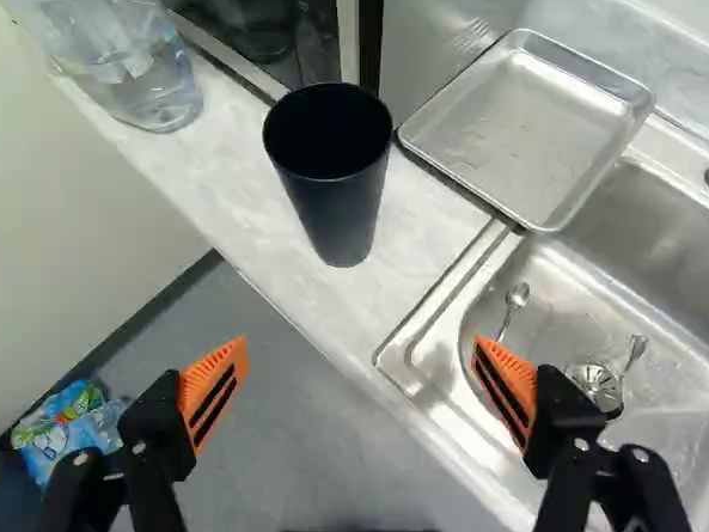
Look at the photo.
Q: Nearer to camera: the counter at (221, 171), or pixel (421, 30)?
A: Pixel (421, 30).
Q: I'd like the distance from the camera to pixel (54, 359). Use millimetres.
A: 940 mm.
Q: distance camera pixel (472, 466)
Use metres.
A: The camera is 0.252 m from pixel (472, 466).
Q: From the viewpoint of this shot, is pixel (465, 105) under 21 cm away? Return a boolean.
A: false
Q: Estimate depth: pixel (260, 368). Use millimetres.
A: Estimated at 1039 mm.
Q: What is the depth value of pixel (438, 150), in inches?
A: Around 15.4 in.
